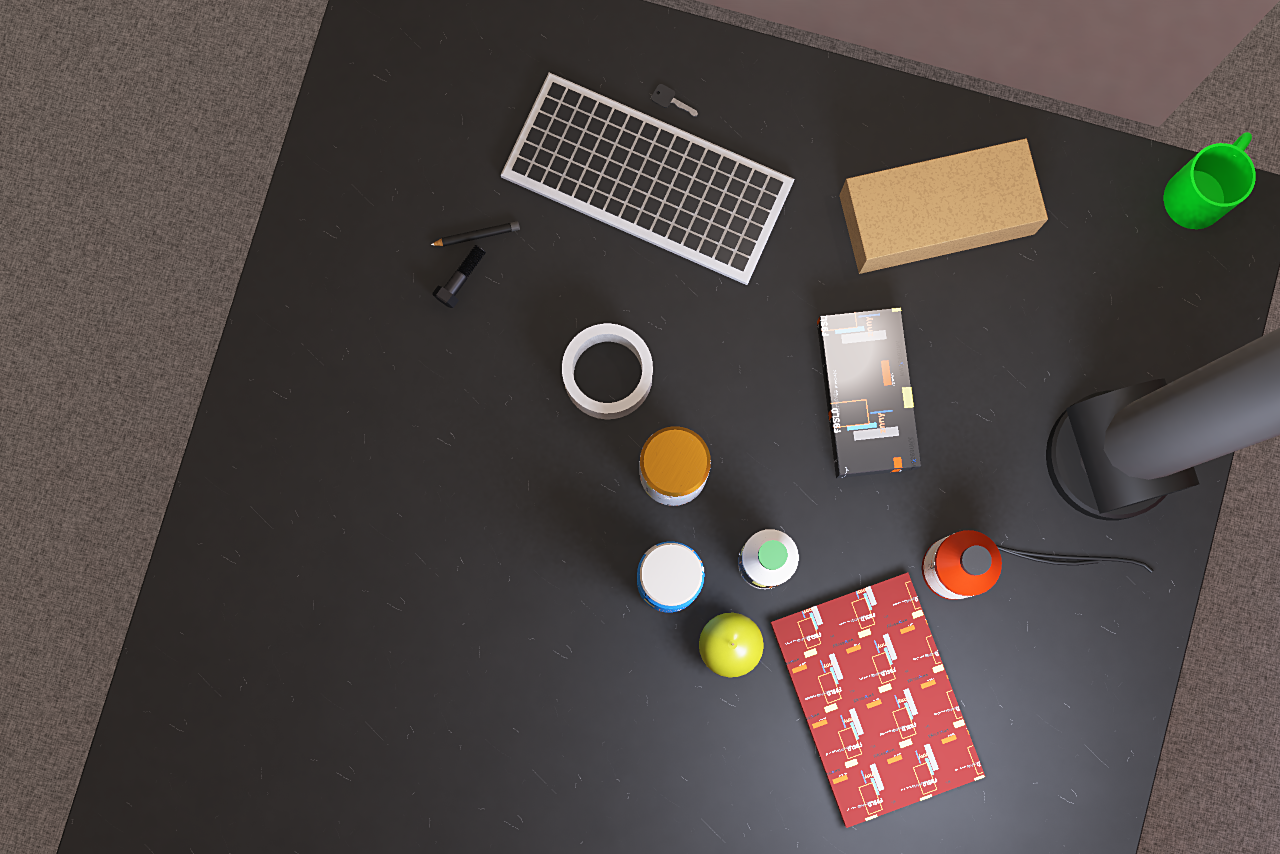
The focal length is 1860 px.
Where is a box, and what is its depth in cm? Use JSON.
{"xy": [868, 392], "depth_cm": 202.3}
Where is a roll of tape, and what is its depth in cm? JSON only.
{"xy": [607, 336], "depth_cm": 203.5}
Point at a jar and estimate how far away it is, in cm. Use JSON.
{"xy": [670, 576], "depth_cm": 189.3}
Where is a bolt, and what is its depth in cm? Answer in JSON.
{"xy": [458, 278], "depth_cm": 205.5}
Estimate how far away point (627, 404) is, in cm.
200.9
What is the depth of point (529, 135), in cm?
208.0
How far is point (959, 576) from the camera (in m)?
1.914
